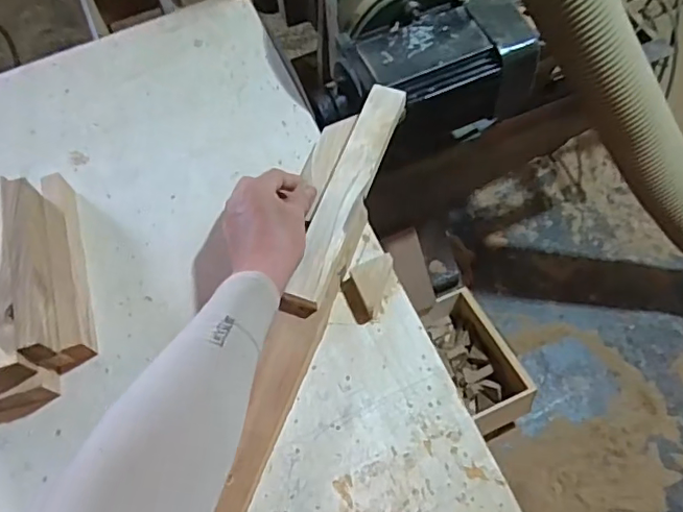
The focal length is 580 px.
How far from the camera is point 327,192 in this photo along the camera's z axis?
0.620 meters

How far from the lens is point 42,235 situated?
59.5 cm

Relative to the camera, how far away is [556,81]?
1.150 metres

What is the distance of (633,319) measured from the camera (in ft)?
5.181

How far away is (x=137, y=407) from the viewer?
38.0cm

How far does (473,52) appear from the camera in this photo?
81.6 centimetres

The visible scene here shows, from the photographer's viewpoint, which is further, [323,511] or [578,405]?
[578,405]

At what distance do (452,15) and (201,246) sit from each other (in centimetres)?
51.4

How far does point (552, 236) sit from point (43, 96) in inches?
55.04

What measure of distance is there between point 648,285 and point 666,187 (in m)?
0.519

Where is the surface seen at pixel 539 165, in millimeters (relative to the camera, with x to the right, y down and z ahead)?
(633, -290, 1855)

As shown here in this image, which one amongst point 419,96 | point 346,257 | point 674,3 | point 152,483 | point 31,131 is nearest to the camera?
point 152,483

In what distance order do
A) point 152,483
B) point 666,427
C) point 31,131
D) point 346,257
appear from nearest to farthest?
point 152,483, point 346,257, point 31,131, point 666,427

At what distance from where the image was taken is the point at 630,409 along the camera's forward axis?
1478 mm

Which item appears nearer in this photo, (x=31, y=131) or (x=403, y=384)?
(x=403, y=384)

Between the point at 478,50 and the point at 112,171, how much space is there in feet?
1.698

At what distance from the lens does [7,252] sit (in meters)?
0.564

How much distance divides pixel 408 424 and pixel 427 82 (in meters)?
0.472

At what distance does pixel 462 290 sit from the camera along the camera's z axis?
1.482 meters

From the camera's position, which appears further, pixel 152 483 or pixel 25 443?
pixel 25 443

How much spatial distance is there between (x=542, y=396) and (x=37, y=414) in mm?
1242

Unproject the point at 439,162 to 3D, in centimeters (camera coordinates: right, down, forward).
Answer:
(18.9, -18.2, 112.3)

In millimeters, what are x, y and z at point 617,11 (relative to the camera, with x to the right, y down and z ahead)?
(478, -423, 1000)
